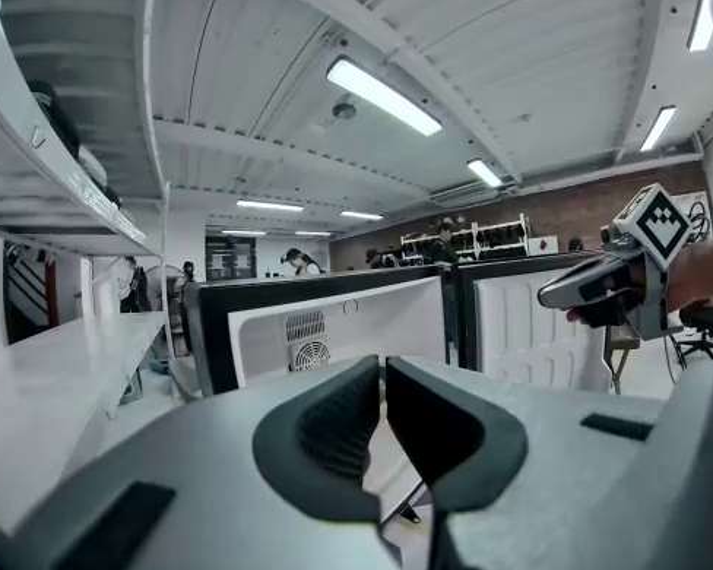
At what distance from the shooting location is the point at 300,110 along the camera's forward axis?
5.984 feet

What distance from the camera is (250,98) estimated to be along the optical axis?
1562 millimetres

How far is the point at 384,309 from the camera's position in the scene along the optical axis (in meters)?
0.54

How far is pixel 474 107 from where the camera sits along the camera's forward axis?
169.9 centimetres

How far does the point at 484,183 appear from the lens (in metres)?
3.58

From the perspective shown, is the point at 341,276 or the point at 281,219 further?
the point at 281,219

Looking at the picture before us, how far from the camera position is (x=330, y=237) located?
5506 millimetres

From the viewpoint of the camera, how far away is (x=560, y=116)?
151.8 cm

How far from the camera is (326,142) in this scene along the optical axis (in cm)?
249.6

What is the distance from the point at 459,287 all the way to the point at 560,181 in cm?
475.3

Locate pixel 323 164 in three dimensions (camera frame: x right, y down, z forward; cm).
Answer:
(-52.0, -177.0, 296.0)

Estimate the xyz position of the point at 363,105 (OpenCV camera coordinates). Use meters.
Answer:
(0.029, -1.811, 1.804)

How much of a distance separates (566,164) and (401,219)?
3640 mm

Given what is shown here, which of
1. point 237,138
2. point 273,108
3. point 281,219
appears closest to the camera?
point 273,108

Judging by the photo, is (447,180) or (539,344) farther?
(447,180)

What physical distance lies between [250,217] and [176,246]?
5.615 ft

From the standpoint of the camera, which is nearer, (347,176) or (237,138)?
(237,138)

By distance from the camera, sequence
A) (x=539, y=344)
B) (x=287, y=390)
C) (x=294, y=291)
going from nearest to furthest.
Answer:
1. (x=287, y=390)
2. (x=294, y=291)
3. (x=539, y=344)

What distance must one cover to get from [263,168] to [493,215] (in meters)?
4.51

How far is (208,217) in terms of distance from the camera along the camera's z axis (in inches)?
165.95

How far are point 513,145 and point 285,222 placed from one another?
15.000ft

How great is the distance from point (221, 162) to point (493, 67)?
11.658 feet

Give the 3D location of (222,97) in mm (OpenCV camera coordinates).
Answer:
(-1321, -1689, 1473)
